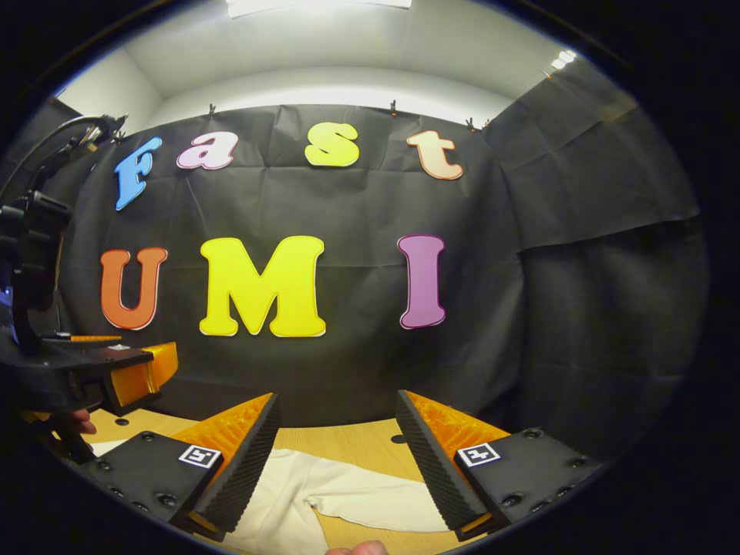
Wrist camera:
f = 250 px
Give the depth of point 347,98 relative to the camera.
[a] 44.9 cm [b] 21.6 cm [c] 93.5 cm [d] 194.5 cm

c

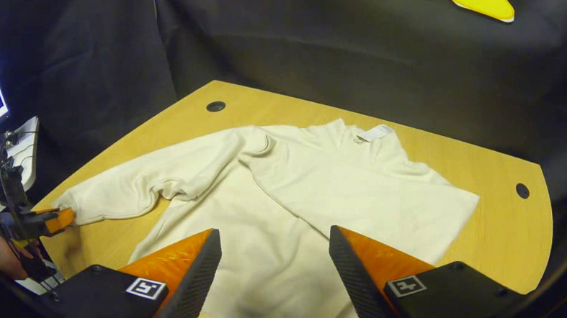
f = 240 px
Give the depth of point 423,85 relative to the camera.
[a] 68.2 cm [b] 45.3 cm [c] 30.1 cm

b

